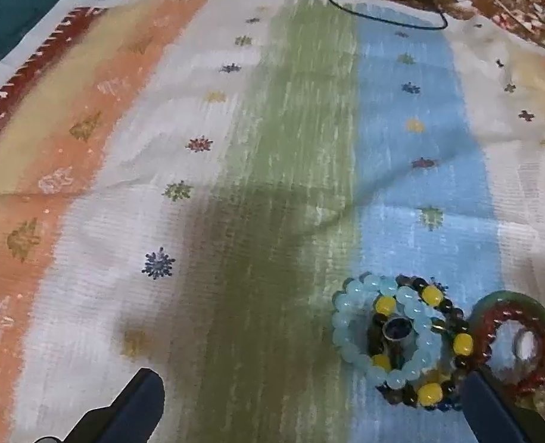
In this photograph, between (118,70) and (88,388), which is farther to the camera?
(118,70)

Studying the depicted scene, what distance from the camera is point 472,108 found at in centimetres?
33.7

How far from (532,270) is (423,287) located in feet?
0.325

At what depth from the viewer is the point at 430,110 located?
0.331 m

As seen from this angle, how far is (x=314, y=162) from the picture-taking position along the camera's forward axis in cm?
28.9

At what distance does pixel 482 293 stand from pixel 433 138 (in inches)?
6.05

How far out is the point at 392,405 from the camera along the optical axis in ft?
0.604

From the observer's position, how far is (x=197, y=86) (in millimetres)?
350

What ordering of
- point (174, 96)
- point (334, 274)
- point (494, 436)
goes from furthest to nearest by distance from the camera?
point (174, 96) > point (334, 274) > point (494, 436)

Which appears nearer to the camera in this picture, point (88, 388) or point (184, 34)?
point (88, 388)

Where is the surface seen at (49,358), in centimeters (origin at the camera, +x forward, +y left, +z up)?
(19.7, 15.1, -8.3)

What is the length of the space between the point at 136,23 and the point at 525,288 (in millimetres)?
565

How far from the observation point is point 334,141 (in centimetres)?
30.2

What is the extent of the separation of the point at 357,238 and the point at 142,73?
11.82 inches

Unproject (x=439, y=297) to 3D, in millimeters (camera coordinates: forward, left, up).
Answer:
(217, -108, -48)

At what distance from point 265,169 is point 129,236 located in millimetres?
115

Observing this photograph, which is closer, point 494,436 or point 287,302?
point 494,436

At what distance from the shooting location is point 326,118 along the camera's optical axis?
0.320 m

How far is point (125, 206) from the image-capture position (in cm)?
26.4

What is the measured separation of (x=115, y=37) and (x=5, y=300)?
381mm

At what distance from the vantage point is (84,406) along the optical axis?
18.0cm

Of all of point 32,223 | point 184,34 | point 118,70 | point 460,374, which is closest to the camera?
point 460,374

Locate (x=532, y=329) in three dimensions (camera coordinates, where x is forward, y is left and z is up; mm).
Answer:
(199, -180, -70)
